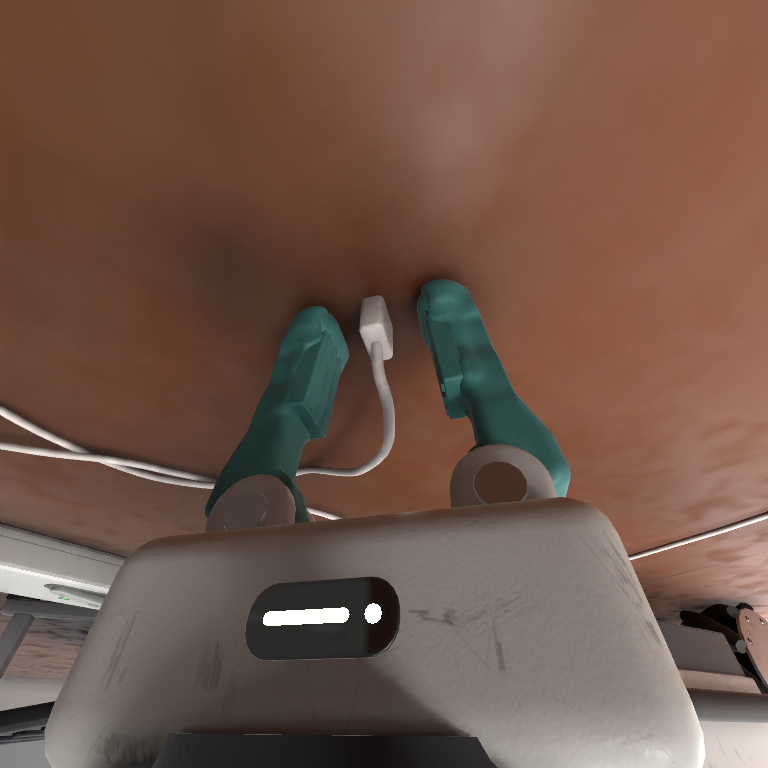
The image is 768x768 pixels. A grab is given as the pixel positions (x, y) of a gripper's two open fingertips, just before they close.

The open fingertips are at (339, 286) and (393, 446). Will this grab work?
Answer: No

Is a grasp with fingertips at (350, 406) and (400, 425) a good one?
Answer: Yes

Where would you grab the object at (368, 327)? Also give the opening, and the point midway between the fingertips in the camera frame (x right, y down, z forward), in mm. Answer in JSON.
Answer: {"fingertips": [[338, 421], [398, 434]], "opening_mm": 27, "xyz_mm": [-6, 19, 156]}

